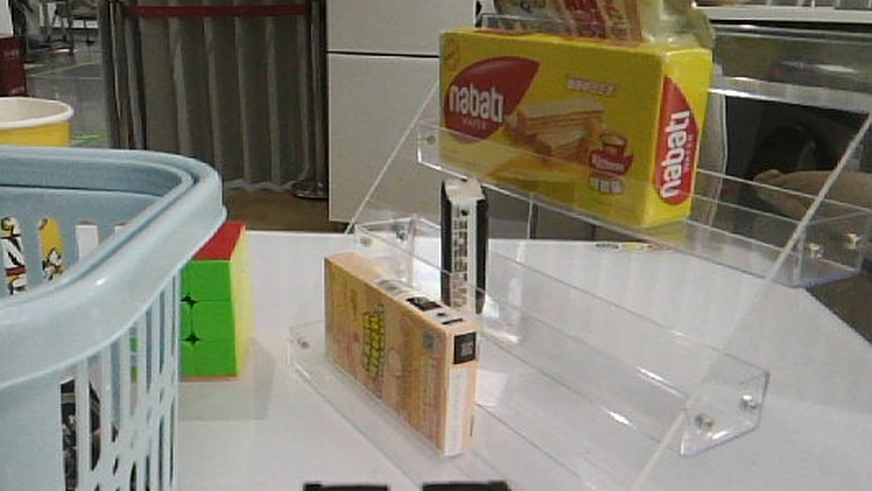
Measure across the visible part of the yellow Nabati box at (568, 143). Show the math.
Actual size: about 9.3 cm
Edges: (563, 205), (577, 38)
Size in the image = sqrt((577 - 563)^2 + (205 - 38)^2) = 168 px
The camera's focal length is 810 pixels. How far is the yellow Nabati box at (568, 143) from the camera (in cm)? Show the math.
Depth = focal length * actual size / size in the image = 810 * 9.3 / 168 = 44.8 cm
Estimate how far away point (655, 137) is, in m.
0.419
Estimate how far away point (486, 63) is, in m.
0.515
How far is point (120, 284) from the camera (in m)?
0.247
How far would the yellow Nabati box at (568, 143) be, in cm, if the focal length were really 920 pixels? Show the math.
Depth = focal length * actual size / size in the image = 920 * 9.3 / 168 = 50.9 cm
